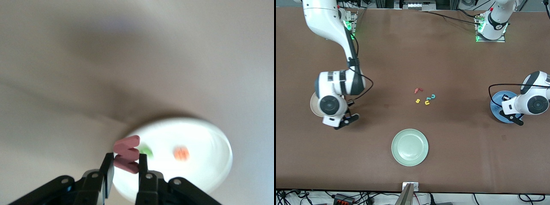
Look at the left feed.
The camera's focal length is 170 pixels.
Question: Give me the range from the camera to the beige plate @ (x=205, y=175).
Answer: I'd estimate 30.3 cm.

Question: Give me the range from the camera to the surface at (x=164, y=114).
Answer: I'd estimate 24.6 cm.

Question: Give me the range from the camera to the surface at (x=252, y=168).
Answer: I'd estimate 32.4 cm.

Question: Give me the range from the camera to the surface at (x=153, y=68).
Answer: I'd estimate 21.2 cm.

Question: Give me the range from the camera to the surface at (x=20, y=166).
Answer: I'd estimate 27.1 cm.

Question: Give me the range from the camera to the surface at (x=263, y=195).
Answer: I'd estimate 37.0 cm.

